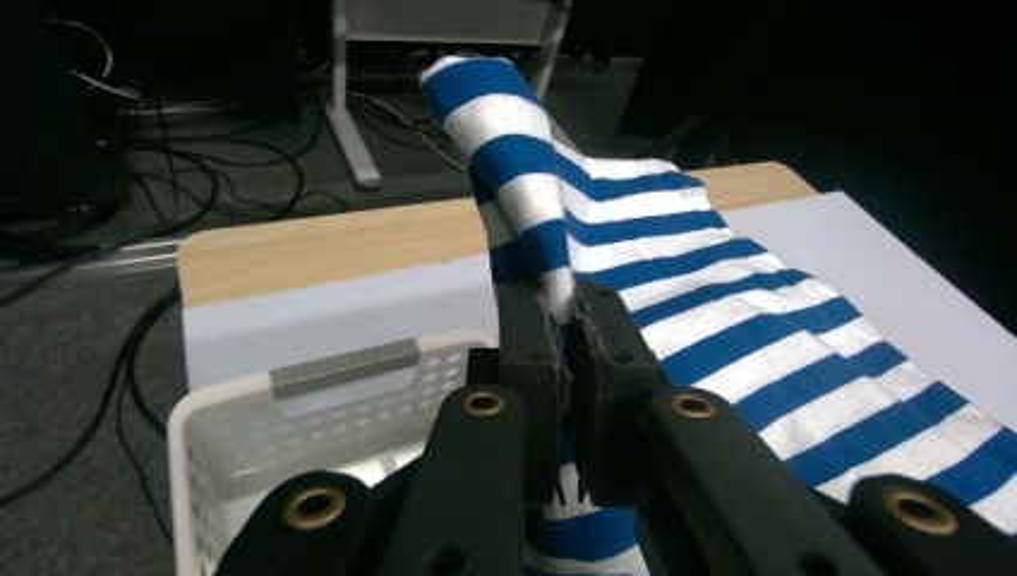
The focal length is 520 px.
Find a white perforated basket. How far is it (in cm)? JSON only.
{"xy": [337, 414], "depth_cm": 30.5}
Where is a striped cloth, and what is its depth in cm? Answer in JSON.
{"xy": [816, 390], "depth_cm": 14.7}
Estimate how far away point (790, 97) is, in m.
1.39
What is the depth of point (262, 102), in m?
1.43
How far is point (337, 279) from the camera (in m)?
0.44
